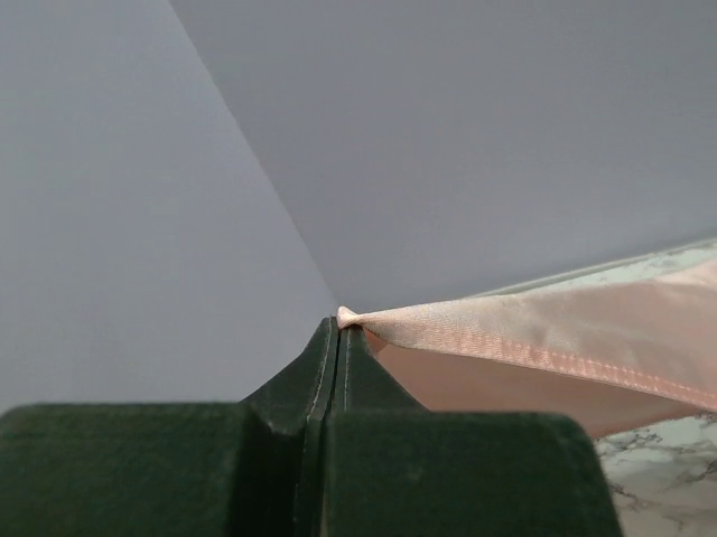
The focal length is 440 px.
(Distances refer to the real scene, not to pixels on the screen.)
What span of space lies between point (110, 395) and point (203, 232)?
0.249m

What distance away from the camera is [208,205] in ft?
1.948

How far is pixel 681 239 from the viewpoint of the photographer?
0.813 m

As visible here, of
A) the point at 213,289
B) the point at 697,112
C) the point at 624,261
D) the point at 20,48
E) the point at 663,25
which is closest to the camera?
the point at 20,48

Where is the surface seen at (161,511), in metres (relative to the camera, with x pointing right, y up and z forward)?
(-0.013, -0.016, 0.029)

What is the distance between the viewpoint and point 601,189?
2.514 ft

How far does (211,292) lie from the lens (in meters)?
0.549

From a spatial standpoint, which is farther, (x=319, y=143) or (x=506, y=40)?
(x=319, y=143)

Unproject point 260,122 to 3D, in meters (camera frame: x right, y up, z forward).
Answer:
(-0.172, 0.258, 0.744)

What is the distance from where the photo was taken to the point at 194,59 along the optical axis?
2.166 ft

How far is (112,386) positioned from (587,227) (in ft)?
2.606

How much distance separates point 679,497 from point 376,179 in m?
0.619

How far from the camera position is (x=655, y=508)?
0.508 m

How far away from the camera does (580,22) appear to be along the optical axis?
2.035ft

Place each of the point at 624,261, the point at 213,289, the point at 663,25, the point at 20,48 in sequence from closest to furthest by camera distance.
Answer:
the point at 20,48 < the point at 213,289 < the point at 663,25 < the point at 624,261

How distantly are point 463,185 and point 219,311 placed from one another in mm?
474

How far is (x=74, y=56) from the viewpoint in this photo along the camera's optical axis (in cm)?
43.9

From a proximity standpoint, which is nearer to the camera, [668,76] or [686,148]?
[668,76]

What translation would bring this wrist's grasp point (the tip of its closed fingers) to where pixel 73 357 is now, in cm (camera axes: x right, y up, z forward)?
(-22.8, -4.9, 20.3)

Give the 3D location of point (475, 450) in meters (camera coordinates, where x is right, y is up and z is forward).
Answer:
(0.008, -0.013, 0.031)

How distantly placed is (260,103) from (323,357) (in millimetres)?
707

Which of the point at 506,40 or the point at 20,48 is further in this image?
the point at 506,40

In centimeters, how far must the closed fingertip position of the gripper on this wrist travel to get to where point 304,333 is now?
63.0

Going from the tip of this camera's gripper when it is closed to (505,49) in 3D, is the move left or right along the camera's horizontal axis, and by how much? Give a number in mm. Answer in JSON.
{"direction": "right", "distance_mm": 221}

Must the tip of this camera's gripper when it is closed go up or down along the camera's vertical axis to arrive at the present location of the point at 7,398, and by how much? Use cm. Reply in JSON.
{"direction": "down", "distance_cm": 6.8}

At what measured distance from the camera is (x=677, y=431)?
22.22 inches

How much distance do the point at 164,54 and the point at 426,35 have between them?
14.67 inches
